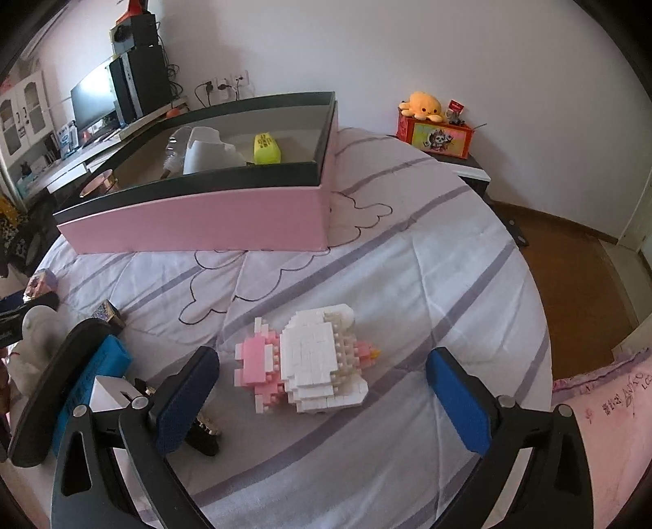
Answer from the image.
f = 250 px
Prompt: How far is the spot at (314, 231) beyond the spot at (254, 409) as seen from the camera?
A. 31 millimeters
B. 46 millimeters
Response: B

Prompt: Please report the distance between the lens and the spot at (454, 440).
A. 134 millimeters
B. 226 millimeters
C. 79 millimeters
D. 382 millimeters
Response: C

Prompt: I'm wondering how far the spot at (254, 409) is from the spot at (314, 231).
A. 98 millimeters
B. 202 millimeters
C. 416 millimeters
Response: A

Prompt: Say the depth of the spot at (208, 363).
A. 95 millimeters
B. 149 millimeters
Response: A

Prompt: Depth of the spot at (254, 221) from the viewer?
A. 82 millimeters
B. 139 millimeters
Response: B

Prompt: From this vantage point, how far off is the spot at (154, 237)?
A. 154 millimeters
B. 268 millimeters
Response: A

